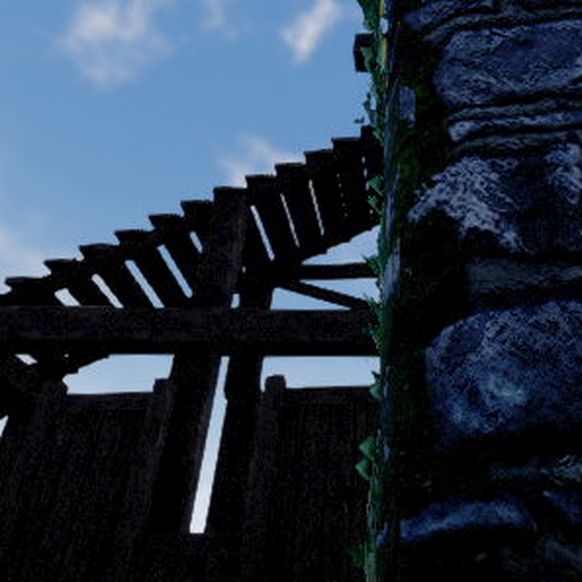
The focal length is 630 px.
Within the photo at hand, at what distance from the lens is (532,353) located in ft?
5.93

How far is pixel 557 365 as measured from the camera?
1762mm

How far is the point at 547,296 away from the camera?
6.20 ft

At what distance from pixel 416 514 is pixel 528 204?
43.4 inches

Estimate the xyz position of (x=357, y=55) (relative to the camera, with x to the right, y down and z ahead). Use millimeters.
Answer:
(744, -2546, 6591)

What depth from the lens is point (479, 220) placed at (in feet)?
6.98

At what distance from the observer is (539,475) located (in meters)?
1.62

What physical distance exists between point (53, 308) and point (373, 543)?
5.24 metres

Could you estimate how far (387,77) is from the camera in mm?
3280

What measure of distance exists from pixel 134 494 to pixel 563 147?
4.20m

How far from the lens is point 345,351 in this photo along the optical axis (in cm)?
622

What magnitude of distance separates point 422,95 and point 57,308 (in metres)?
4.98

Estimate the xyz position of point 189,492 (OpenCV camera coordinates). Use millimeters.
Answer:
(-791, 1688, 5731)

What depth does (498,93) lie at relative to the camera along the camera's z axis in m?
2.45

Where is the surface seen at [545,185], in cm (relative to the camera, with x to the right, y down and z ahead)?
(93, -39, 212)

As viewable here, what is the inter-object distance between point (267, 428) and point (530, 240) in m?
3.56

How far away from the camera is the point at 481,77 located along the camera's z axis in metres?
2.53
